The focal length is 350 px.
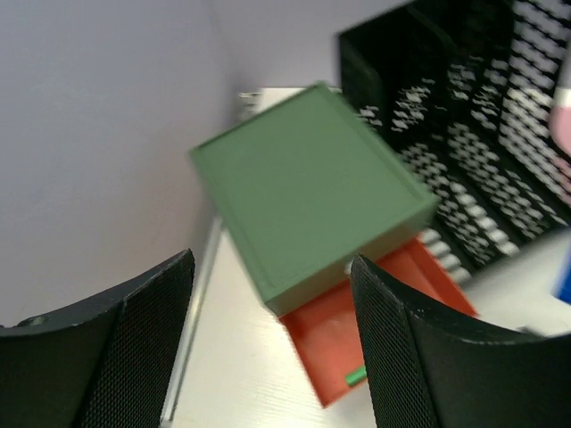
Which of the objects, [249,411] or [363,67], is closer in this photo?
[363,67]

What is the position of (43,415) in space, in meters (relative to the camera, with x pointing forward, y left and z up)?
(0.064, 0.044, -0.037)

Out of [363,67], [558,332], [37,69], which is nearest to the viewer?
[37,69]

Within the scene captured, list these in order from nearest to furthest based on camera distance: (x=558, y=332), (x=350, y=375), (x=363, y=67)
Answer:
(x=363, y=67) < (x=350, y=375) < (x=558, y=332)

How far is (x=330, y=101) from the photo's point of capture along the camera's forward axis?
1.292 ft

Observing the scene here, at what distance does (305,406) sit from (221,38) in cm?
61.5

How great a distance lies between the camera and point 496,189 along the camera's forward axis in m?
0.540

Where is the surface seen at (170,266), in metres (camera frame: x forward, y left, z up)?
(0.123, 0.040, -0.018)

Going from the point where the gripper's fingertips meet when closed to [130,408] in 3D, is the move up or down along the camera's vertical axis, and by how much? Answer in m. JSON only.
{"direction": "down", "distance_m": 0.034}

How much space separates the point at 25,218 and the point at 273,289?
0.219 meters

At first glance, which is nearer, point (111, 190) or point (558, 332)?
point (111, 190)

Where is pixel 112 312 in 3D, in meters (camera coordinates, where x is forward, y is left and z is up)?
(0.083, 0.041, -0.023)

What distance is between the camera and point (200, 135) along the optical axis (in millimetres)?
580

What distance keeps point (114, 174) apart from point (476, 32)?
1.577 ft

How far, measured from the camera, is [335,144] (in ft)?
1.206

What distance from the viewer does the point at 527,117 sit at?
0.495m

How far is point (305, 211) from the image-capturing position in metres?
0.339

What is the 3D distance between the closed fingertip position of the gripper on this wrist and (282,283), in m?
0.166

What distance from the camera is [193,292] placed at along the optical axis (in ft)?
1.873

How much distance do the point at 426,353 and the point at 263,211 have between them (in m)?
0.283

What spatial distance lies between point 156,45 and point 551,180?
1.915 ft

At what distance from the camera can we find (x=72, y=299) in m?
0.349

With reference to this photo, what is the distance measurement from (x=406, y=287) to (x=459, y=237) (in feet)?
1.551

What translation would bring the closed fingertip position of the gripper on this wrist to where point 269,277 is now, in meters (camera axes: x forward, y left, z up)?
(0.166, 0.007, -0.038)

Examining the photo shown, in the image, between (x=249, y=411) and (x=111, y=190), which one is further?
(x=249, y=411)

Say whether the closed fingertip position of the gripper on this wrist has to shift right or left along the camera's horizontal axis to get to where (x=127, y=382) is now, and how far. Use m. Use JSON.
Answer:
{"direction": "left", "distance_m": 0.035}

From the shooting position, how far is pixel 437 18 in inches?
15.97
